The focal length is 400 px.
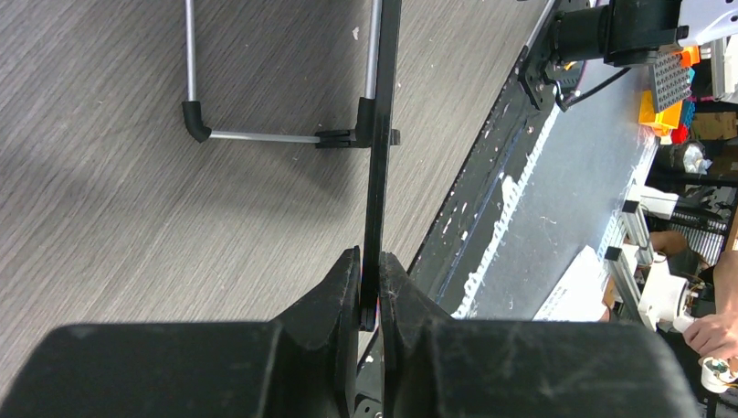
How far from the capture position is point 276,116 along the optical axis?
290 mm

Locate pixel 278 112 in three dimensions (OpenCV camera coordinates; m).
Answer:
(-0.067, -0.070, 0.291)

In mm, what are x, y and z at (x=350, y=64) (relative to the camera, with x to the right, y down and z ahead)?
(-15, -119, 325)

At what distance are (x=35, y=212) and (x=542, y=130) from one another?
0.55 m

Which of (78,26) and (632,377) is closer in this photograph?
(632,377)

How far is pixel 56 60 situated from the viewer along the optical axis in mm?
206

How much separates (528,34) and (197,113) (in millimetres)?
427

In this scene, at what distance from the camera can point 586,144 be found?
0.66m

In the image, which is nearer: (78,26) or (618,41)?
(78,26)

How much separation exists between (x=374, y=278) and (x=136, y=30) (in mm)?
216

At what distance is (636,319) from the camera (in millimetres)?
1000

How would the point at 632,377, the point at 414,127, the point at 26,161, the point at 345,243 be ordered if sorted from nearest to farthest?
the point at 632,377, the point at 26,161, the point at 345,243, the point at 414,127

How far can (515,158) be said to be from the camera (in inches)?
20.30

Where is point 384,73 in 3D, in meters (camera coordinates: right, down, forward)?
(0.005, -0.041, 0.119)

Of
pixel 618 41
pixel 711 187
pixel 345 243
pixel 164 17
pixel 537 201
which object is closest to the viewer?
pixel 164 17

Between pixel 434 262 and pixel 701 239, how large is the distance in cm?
359.9

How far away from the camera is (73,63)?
0.21 meters

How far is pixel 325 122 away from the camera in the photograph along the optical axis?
12.55 inches

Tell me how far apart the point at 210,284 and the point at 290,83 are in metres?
0.16

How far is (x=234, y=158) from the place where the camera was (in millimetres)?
275

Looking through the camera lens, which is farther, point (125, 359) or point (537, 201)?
point (537, 201)

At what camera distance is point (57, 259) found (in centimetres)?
21.9

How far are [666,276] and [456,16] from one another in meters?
0.93
